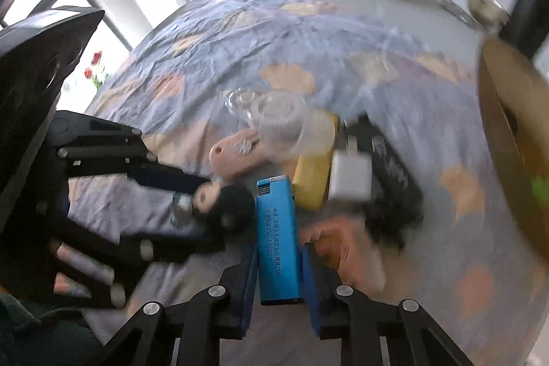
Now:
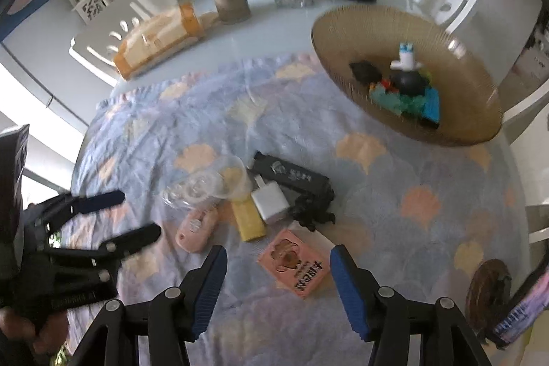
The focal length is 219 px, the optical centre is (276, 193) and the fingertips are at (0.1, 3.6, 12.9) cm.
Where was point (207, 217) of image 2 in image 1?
[264, 146]
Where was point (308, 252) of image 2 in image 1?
[352, 267]
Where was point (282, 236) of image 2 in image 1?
[338, 228]
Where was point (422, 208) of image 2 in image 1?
[475, 294]
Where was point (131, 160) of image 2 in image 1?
[216, 45]
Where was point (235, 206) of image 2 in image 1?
[304, 153]
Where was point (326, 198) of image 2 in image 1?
[411, 218]
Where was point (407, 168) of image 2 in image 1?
[489, 243]
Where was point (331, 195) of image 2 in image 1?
[417, 220]
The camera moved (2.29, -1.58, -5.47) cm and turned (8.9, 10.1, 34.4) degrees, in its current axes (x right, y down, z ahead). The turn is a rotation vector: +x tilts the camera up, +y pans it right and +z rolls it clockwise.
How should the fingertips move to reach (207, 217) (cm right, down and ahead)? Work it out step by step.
Same point in image 1: (264, 146)
Lens distortion: too large to triangulate
Estimated depth ~ 21.2 cm
Right of the camera ~ -7.0 cm
Down from the camera ~ 2.5 cm
Offset = (right, down, depth) - fingertips = (-7.0, 2.5, 21.2) - (0.1, 3.6, 12.9) = (-7.1, -1.1, 8.3) cm
Between the fingers? no
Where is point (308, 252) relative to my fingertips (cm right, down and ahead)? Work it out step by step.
Same point in image 1: (352, 267)
Lens distortion: too large to triangulate
Estimated depth ~ 18.1 cm
Right of the camera ~ 2.7 cm
Down from the camera ~ 5.1 cm
Offset = (right, down, depth) - fingertips = (2.7, 5.1, 18.1) - (0.1, 3.6, 12.9) = (2.6, 1.5, 5.2) cm
Between the fingers? no
